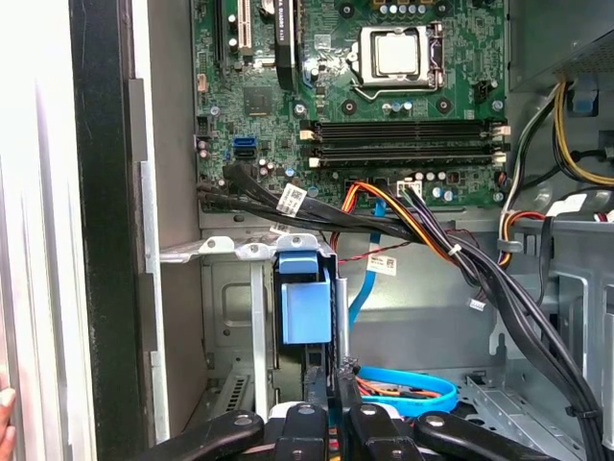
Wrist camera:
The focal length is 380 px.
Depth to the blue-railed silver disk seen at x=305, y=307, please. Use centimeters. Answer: ~16.4 centimeters.
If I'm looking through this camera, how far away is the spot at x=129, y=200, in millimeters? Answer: ~144 millimeters.
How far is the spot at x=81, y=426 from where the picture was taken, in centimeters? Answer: ~32.7 centimeters.
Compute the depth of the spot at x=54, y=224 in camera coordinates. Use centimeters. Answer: ~31.6 centimeters.
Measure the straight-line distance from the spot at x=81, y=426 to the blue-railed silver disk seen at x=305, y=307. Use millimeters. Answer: ~288 millimeters.
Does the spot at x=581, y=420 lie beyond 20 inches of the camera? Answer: No.
